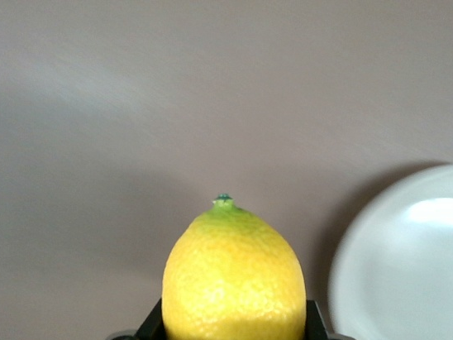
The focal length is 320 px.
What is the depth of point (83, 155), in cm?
25.3
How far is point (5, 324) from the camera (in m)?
0.28
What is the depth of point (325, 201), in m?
0.27
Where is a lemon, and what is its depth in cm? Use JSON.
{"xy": [234, 285], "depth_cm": 11.6}
